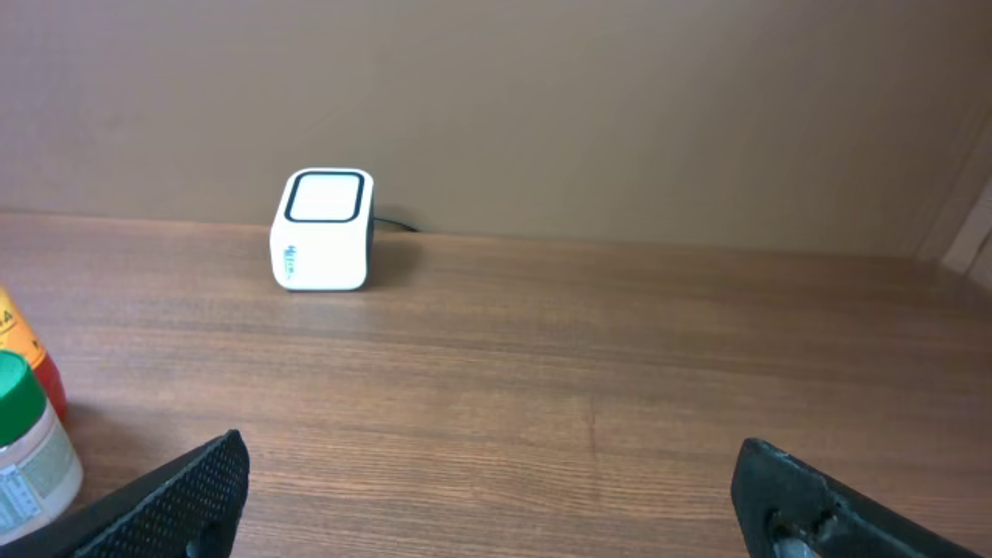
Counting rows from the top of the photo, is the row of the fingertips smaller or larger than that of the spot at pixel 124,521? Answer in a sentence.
The row number is smaller for the fingertips.
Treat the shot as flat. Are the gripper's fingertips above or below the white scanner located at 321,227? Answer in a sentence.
In the shot, the gripper's fingertips are below the white scanner located at 321,227.
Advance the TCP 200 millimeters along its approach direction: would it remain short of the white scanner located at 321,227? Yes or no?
Yes.
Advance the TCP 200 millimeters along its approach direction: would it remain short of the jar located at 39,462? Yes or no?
No.
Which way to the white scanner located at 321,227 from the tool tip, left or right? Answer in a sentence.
To center on the white scanner located at 321,227, the arm must translate left.
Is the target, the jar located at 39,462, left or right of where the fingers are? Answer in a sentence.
To bring the tool in line with the jar located at 39,462, nudge it left.
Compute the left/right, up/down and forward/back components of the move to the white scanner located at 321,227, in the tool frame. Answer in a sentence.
In the end effector's own frame, reaching the white scanner located at 321,227 takes a move of 164 millimeters left, 84 millimeters down and 382 millimeters forward.
